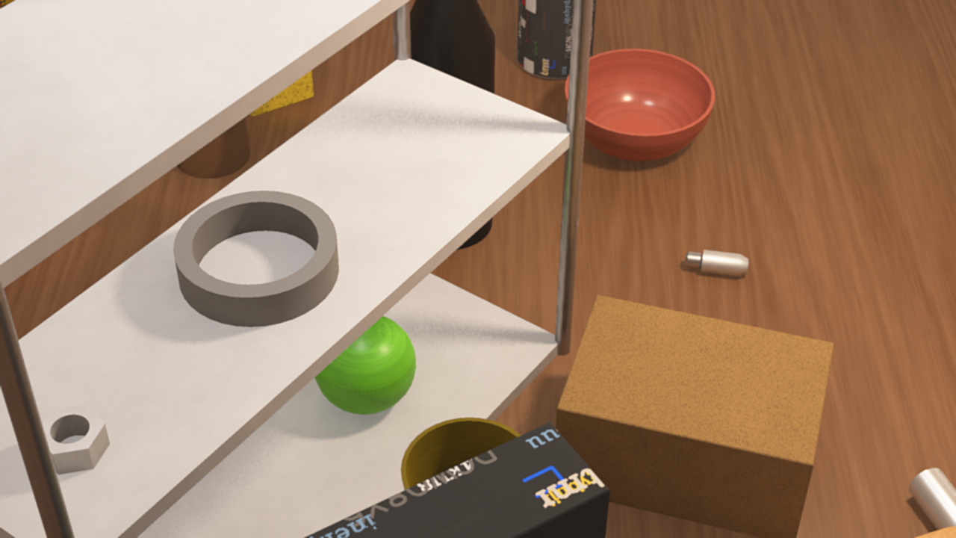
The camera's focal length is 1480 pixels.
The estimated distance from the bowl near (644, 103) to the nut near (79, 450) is 0.75 metres.
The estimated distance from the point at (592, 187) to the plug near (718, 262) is 0.15 metres.
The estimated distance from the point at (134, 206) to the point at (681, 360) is 0.52 metres.
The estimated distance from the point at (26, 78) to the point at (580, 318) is 0.58 metres.
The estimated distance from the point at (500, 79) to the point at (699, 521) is 0.56 metres.
